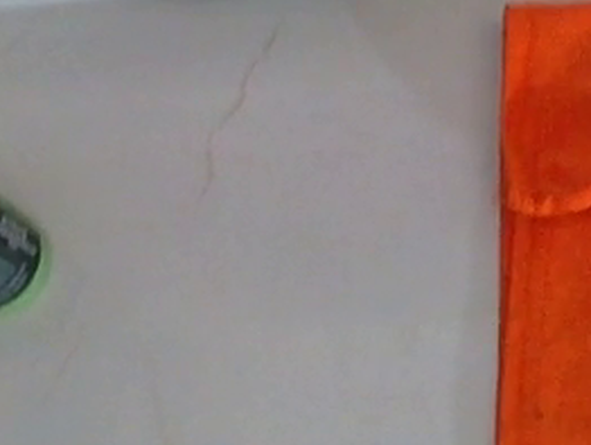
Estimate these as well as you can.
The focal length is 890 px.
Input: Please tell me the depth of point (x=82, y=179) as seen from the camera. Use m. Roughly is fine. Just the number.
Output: 0.42
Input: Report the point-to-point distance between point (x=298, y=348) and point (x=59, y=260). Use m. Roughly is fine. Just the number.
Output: 0.12
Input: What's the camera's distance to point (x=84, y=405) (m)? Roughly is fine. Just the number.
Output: 0.38
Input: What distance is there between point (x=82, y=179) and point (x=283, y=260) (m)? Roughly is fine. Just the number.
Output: 0.11
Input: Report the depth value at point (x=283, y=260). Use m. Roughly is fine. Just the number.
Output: 0.39
